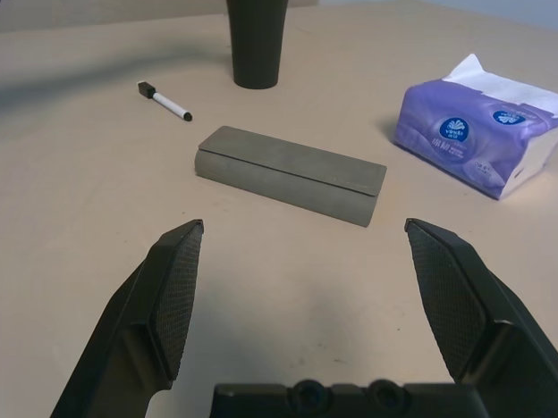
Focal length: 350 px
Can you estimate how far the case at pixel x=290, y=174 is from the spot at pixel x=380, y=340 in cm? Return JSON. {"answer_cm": 14.1}
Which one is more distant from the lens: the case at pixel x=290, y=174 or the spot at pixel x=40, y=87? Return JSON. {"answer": "spot at pixel x=40, y=87"}
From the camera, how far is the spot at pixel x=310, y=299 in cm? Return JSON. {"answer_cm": 22.7}
